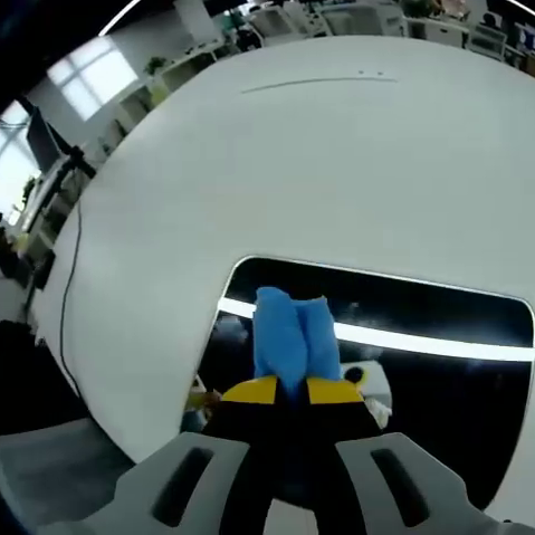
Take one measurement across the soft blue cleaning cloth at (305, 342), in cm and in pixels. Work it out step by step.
True size ~ 4.2 cm
Opposite edges: (254, 342), (336, 342)
Size in pixels = 336 - 254 = 82 px
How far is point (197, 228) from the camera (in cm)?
21.5
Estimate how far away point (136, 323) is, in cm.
19.0
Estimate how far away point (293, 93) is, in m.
0.306
